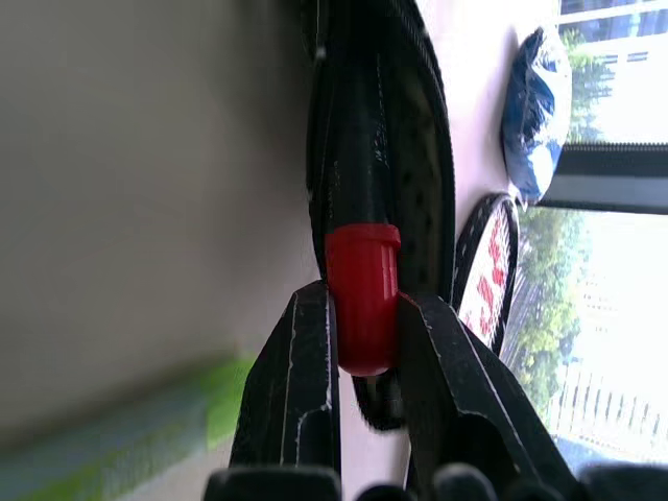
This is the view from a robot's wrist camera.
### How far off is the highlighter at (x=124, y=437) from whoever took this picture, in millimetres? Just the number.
111

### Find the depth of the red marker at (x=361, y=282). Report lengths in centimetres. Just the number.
9.2

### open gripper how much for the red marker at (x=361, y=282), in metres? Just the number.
0.016

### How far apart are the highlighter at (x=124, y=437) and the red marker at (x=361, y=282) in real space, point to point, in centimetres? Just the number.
7.9

